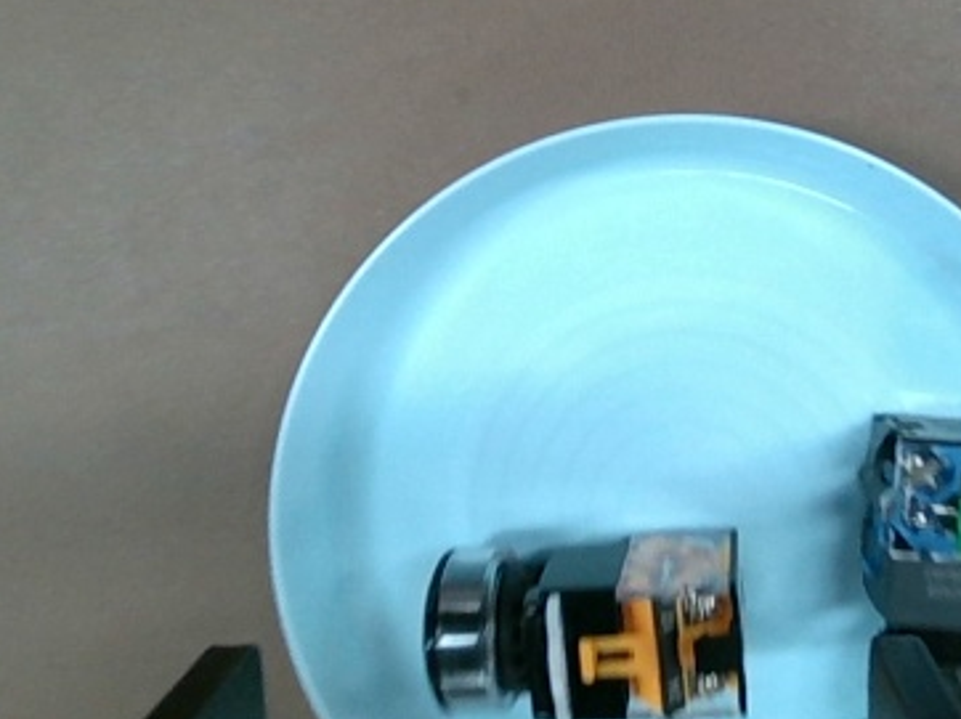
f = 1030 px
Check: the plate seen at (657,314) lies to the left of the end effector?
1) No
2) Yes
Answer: 1
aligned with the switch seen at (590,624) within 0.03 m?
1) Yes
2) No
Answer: 1
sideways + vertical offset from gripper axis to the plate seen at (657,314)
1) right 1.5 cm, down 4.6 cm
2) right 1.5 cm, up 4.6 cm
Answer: 2
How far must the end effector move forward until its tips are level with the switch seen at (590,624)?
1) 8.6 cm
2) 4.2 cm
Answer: 2
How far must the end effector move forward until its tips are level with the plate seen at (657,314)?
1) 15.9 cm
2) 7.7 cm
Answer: 2
